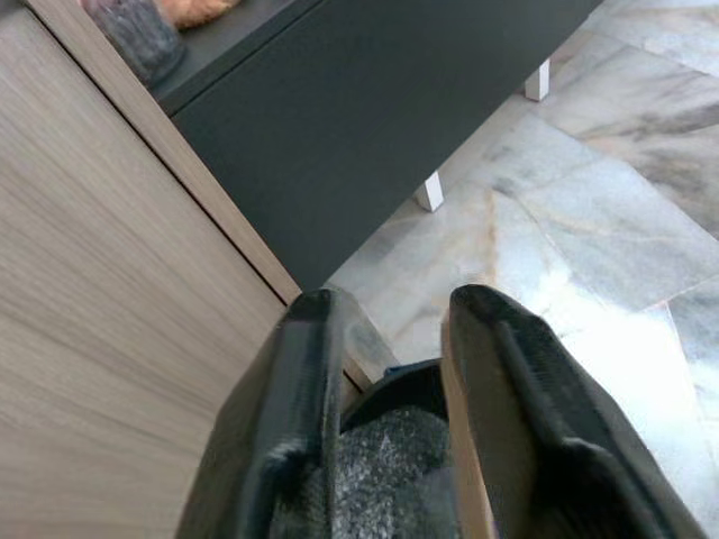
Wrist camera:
Could you estimate how far the point at (84, 184) is from the camera? Answer in cm. Roughly is fine.
22

Could you estimate how far the point at (366, 503) is from the camera? Answer in cm. Roughly is fine.
43

what's the real distance the point at (296, 107) to the point at (366, 503)
Answer in cm. Roughly is fine.
39

Could you estimate how far the point at (431, 102) is from the camera? Answer in cm. Roughly is fine.
60

what is distance of the point at (439, 162) to the camera
Answer in cm. Roughly is fine.
69

